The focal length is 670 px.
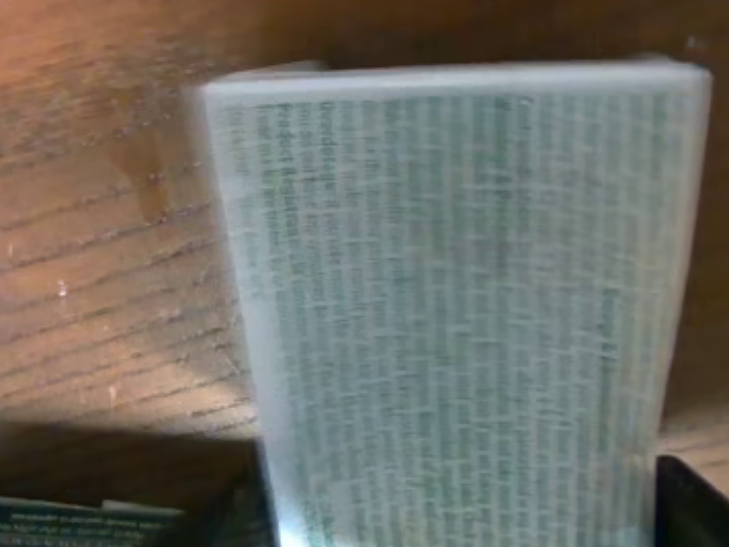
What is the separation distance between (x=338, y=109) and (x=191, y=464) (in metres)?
0.072

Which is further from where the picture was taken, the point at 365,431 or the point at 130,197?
the point at 130,197

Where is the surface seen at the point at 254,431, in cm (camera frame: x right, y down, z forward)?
(-1.7, 2.6, 11.2)

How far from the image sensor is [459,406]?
0.078 metres

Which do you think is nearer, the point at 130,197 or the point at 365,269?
the point at 365,269

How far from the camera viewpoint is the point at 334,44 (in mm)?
89

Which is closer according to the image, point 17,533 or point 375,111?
point 375,111

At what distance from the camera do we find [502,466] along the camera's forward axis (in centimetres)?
8.0

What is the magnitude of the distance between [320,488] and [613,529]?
3.7 centimetres

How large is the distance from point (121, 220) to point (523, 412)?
64mm

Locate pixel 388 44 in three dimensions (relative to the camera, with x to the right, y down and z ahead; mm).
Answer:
(3, -30, 88)

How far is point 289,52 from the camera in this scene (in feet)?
0.297

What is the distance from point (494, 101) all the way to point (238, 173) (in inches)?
1.11

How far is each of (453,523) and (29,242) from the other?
0.243ft

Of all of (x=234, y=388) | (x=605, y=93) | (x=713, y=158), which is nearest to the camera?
(x=605, y=93)

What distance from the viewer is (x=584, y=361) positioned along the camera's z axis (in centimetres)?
7.4

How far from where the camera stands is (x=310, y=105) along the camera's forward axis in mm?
70

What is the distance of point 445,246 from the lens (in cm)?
7.2

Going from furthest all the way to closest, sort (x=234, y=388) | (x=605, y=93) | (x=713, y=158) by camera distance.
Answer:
(x=234, y=388) > (x=713, y=158) > (x=605, y=93)

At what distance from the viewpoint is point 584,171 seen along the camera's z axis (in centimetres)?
6.7

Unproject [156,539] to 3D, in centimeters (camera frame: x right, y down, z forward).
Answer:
(-2.1, 2.7, 7.2)

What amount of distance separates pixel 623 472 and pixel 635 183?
36mm

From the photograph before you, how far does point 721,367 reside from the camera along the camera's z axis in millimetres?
95
